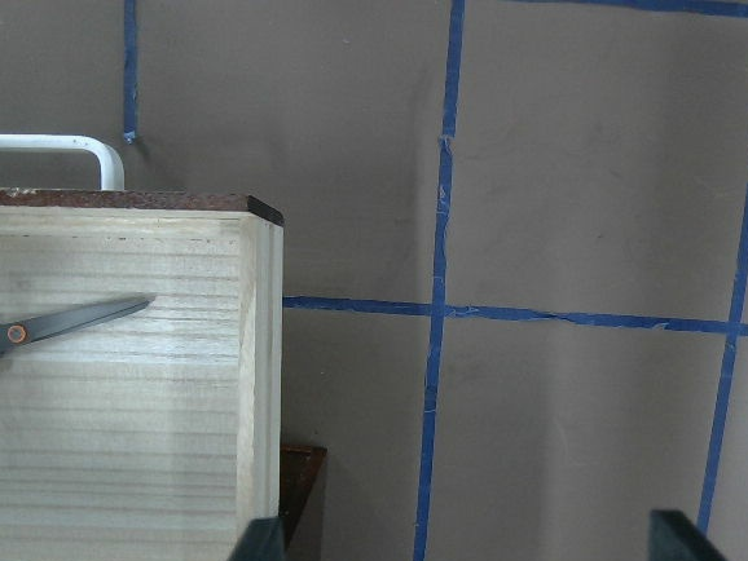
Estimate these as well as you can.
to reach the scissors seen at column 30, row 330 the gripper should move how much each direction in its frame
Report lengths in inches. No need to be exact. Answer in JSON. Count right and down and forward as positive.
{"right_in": -10, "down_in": -1, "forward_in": 8}
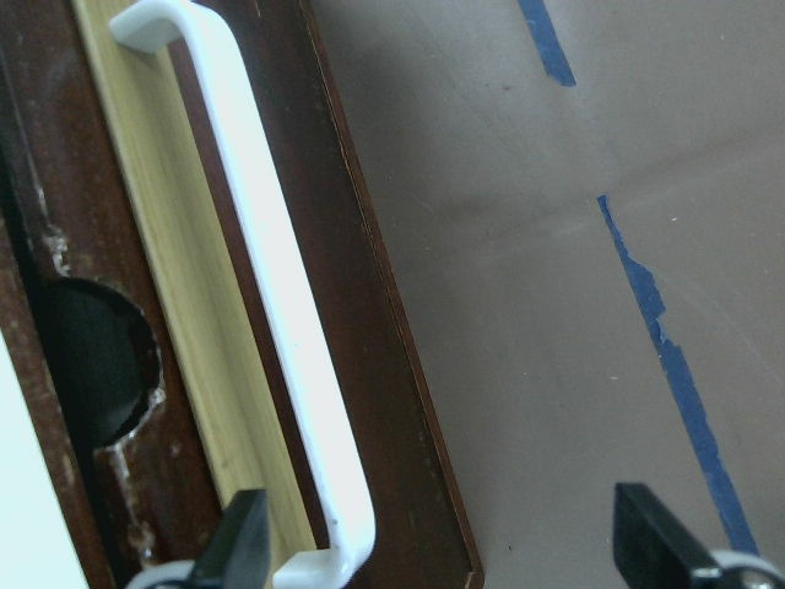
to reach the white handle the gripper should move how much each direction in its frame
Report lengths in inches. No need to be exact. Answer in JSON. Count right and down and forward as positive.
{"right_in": -3, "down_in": -5, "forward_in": 0}
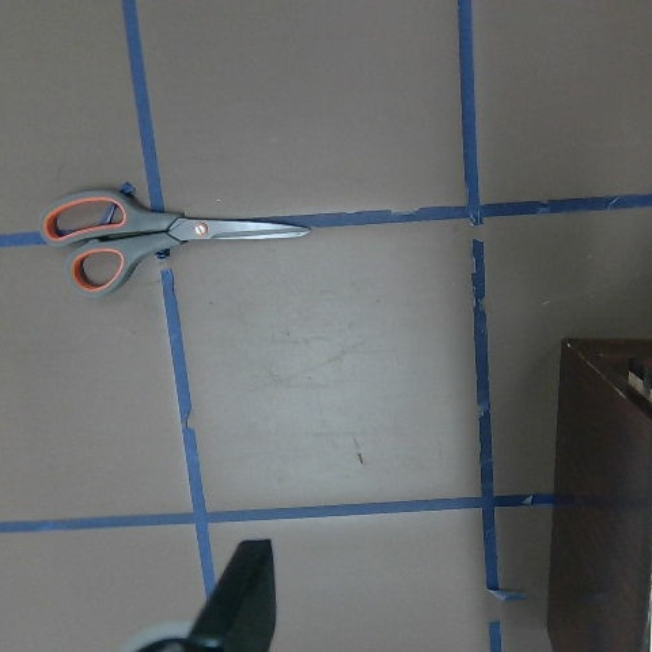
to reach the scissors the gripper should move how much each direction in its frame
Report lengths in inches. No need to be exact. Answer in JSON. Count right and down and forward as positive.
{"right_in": -9, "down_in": -4, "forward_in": 13}
